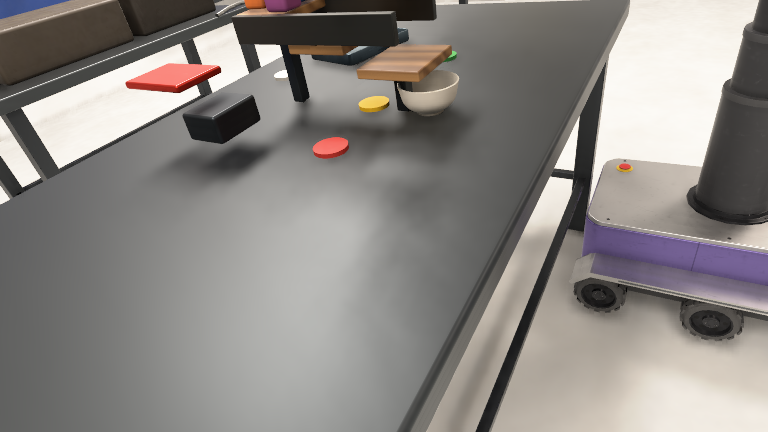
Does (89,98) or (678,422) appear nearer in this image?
(678,422)

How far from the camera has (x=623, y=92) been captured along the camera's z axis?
257.3cm

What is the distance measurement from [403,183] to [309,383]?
332 millimetres

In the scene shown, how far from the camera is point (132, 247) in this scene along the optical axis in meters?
0.632

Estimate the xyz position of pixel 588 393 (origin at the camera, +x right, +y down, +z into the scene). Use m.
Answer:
(0.515, 0.447, 1.181)

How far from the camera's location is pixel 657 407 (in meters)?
1.127

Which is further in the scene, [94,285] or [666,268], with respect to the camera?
[666,268]

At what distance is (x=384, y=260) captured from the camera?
537mm

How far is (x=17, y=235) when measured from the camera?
0.702 metres

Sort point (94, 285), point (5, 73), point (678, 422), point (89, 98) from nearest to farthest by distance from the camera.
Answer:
point (94, 285) < point (678, 422) < point (5, 73) < point (89, 98)

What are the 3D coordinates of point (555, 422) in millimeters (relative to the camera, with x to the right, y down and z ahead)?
(414, 498, 1133)

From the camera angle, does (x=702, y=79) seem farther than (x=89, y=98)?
No

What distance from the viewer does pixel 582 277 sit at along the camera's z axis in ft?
4.285

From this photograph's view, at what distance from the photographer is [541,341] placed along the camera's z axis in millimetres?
1327

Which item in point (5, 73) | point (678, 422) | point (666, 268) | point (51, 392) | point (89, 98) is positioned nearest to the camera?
point (51, 392)

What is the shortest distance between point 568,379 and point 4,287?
1195 millimetres

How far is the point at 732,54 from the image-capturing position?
9.140 feet

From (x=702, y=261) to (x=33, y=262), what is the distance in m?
1.415

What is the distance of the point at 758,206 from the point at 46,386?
1472 mm

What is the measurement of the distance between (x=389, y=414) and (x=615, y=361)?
1.079 m

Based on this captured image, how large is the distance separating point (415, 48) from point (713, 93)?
2.283m

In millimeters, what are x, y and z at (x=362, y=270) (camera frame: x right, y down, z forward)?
(-24, 61, 529)

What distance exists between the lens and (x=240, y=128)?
31.60 inches
